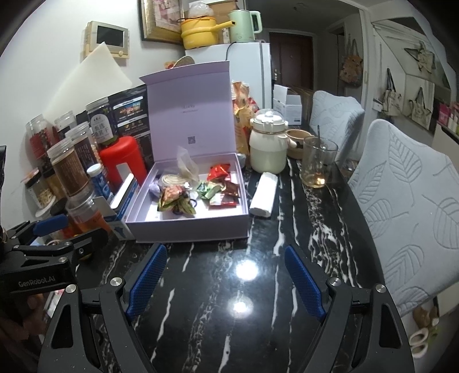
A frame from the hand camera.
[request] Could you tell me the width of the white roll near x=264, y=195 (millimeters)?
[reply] approximately 44 mm
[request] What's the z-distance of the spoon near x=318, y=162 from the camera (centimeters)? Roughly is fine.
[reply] approximately 36 cm
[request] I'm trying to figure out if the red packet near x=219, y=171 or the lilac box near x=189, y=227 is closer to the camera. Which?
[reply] the lilac box
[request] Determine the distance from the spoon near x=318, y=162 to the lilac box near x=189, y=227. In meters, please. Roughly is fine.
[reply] approximately 0.30 m
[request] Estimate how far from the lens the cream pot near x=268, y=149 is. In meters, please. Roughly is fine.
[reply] approximately 0.39 m
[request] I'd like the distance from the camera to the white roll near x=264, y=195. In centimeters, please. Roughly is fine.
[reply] approximately 37 cm
